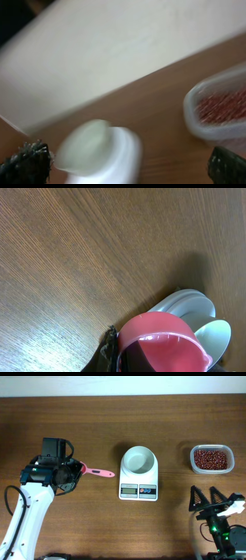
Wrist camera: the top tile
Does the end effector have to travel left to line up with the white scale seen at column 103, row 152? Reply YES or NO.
YES
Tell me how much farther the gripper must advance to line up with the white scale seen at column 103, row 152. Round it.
about 15cm
